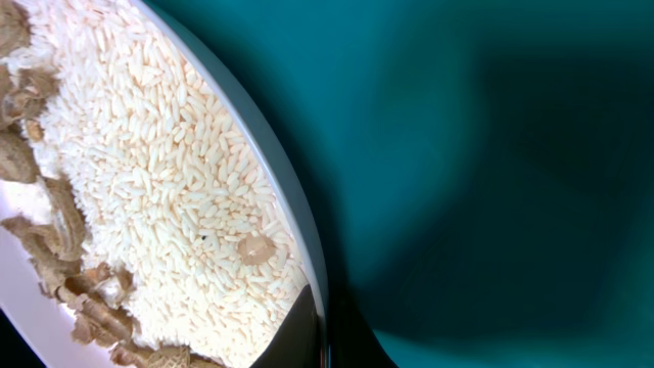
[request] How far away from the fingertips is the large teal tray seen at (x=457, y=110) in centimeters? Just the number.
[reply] 6.3
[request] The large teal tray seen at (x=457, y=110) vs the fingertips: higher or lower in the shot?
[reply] higher
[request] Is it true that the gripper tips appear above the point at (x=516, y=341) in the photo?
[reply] yes
